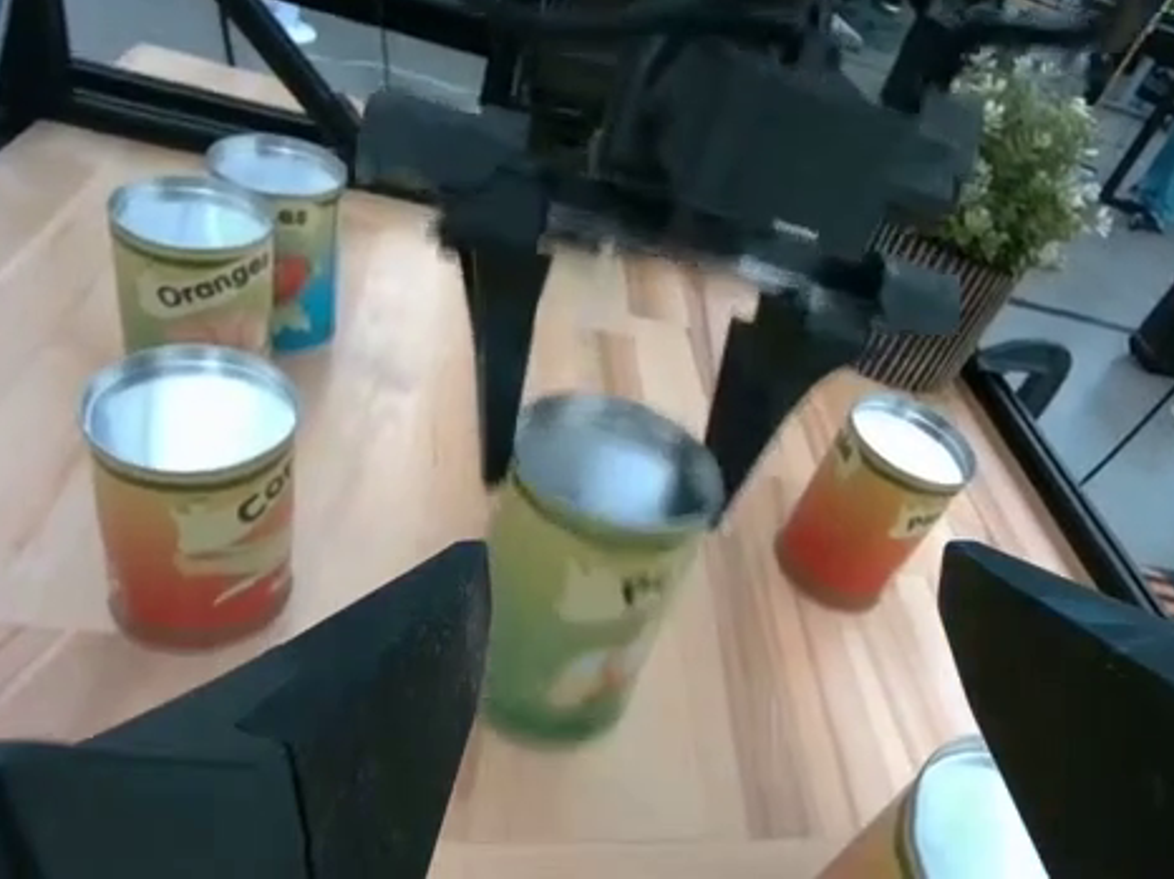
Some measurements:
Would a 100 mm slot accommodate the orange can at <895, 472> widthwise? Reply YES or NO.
YES.
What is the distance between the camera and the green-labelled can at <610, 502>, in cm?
23 cm or so.
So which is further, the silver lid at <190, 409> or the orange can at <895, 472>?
The orange can sits farther back.
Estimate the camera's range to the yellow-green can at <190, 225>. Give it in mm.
Estimated at 357 mm.
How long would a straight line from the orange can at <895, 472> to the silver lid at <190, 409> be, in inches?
Roughly 12 in.
